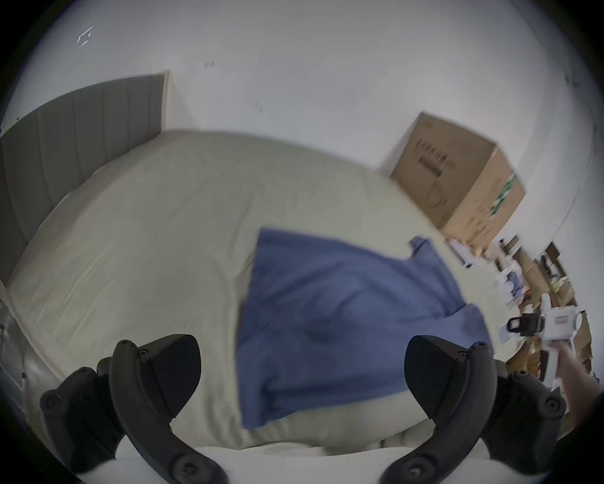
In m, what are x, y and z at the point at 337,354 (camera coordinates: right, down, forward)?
(0.052, 0.163, 0.236)

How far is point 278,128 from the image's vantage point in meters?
0.921

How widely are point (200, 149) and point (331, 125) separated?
0.708 m

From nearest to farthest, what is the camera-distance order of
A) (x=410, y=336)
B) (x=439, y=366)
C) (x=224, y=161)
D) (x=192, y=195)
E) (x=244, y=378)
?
(x=439, y=366)
(x=244, y=378)
(x=410, y=336)
(x=192, y=195)
(x=224, y=161)

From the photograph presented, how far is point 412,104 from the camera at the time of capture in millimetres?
793

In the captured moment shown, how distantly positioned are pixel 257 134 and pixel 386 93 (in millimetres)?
789

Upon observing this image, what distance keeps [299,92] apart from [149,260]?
1.012 metres

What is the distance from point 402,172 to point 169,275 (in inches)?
49.02

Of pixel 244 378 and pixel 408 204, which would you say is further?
pixel 408 204

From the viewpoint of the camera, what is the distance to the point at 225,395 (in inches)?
6.28

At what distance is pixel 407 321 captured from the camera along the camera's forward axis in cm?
31.0

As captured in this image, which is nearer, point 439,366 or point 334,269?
point 439,366

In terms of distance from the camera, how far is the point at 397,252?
0.470 meters

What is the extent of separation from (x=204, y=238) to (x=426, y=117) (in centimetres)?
127.4

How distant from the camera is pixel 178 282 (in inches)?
9.63

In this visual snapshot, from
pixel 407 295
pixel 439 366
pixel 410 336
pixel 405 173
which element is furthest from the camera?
pixel 405 173

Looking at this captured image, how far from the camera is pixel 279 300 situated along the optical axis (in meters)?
0.277

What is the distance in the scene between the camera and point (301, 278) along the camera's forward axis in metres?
0.315

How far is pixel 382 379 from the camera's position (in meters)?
0.215

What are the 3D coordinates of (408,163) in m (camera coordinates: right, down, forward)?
(0.651, -0.485, 0.967)

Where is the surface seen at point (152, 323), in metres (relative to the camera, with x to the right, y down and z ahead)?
(-0.207, 0.110, 0.187)

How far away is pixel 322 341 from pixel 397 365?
140 millimetres

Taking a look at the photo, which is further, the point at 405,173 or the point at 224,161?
the point at 405,173
